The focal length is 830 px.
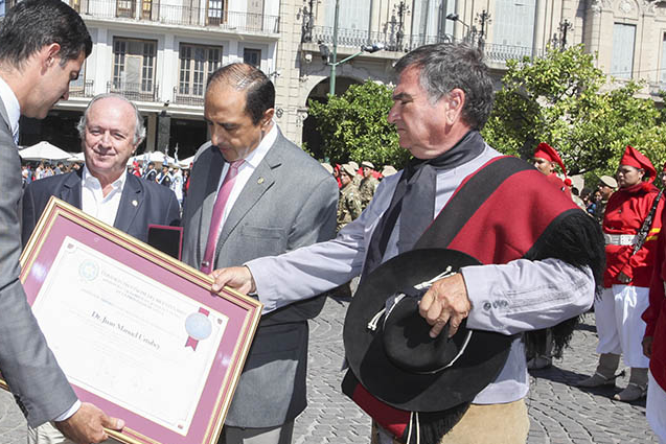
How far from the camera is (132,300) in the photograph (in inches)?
106

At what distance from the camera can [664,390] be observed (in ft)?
15.7

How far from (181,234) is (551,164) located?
24.3ft

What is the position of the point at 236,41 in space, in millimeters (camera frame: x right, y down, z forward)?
(-4785, -8987, 40861)

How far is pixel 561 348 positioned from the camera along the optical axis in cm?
284

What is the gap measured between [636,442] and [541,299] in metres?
4.86

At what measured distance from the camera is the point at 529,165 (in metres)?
2.74

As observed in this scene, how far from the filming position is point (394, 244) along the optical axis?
2837mm

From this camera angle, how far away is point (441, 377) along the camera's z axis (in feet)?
8.25

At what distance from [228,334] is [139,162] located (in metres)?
31.8

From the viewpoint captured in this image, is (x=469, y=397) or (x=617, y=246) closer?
(x=469, y=397)

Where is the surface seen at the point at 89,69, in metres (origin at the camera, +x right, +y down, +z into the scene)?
(-11.79, -7.39, 39.41)

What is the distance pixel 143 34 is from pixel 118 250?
129 ft

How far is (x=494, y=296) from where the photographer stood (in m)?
2.40

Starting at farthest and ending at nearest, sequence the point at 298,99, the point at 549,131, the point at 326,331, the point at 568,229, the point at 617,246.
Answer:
the point at 298,99 > the point at 549,131 > the point at 326,331 > the point at 617,246 > the point at 568,229

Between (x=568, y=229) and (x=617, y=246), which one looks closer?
(x=568, y=229)

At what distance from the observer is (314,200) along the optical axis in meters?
3.39

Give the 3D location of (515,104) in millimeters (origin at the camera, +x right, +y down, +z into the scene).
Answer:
(6842, -4399, 31537)

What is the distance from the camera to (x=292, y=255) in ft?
10.5

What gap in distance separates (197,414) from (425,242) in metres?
0.95

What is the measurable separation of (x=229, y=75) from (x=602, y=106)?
26381 mm

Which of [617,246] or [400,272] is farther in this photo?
[617,246]

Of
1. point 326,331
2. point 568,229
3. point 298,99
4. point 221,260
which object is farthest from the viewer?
point 298,99
